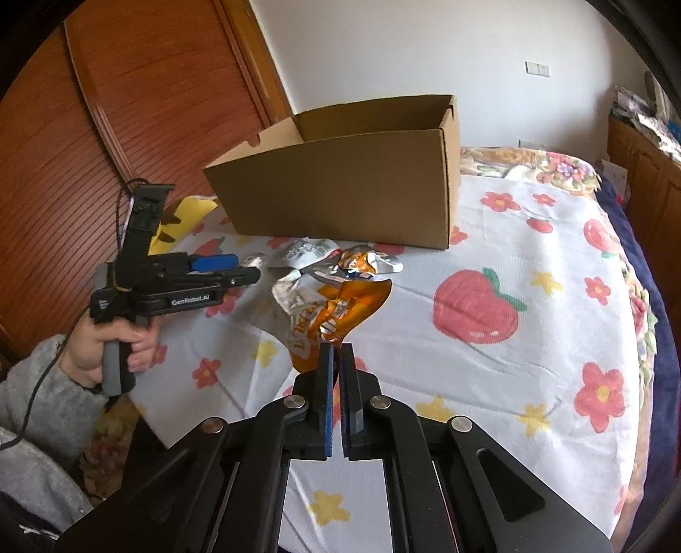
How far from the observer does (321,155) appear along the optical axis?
21.8 centimetres

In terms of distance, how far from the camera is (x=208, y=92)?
739 millimetres

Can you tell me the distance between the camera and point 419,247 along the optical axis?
10.06 inches

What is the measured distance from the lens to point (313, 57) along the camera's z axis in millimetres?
1443

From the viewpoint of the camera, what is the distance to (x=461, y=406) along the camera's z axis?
5.56 inches

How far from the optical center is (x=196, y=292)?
0.194 m

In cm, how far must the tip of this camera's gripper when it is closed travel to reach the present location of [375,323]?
8.5

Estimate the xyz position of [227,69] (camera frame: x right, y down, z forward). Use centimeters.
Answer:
(-44.8, -89.8, 76.8)

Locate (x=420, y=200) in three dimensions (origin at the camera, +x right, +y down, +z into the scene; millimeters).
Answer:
(76, -71, 213)

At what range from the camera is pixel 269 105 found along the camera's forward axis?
1008 mm

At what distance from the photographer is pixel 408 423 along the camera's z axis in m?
0.067

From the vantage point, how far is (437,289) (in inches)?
8.42

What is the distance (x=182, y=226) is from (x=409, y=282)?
25.74 inches

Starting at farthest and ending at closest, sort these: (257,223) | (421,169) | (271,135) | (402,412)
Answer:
(271,135) → (257,223) → (421,169) → (402,412)

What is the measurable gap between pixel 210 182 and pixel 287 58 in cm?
203.4

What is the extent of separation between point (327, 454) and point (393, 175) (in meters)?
0.205

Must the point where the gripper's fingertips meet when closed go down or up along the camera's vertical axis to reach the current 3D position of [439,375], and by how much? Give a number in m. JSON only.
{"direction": "down", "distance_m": 0.028}

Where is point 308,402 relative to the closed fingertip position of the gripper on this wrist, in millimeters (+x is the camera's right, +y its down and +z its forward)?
(-9, 4, -48)

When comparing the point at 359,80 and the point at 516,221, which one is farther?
the point at 359,80

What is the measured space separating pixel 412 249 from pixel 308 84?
210.0 centimetres

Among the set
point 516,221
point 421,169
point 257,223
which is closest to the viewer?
point 421,169

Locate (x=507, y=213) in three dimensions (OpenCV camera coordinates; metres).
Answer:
(0.208, -0.081, 0.254)

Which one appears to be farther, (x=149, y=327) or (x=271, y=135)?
(x=271, y=135)

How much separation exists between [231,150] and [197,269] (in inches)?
7.60

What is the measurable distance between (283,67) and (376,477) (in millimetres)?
2401

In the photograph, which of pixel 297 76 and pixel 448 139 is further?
pixel 297 76

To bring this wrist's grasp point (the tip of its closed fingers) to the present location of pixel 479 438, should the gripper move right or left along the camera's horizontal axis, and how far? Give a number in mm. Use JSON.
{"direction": "right", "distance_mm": 41}
